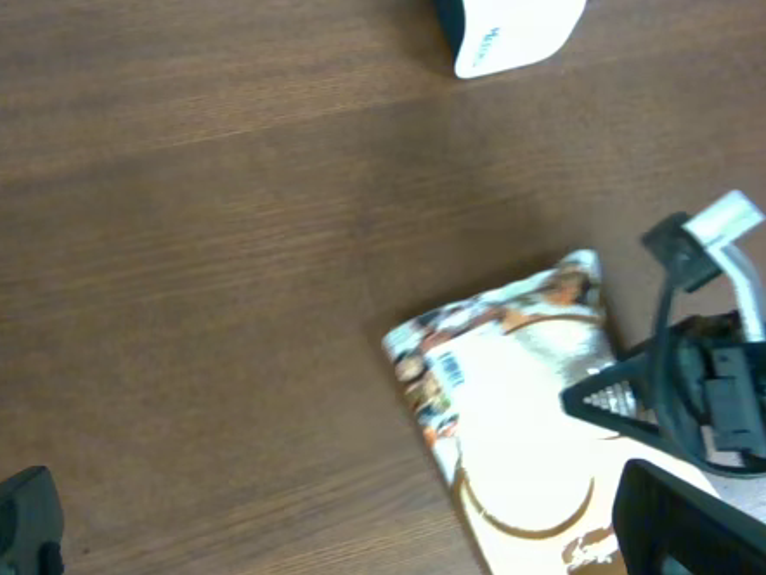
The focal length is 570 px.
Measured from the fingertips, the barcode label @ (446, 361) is 29 cm away.
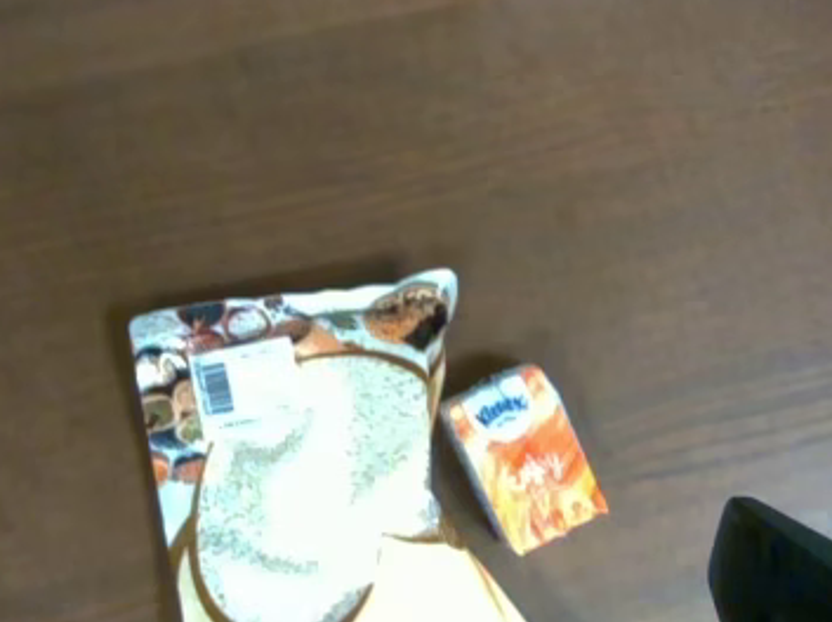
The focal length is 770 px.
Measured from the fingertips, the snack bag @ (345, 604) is 27 cm away.
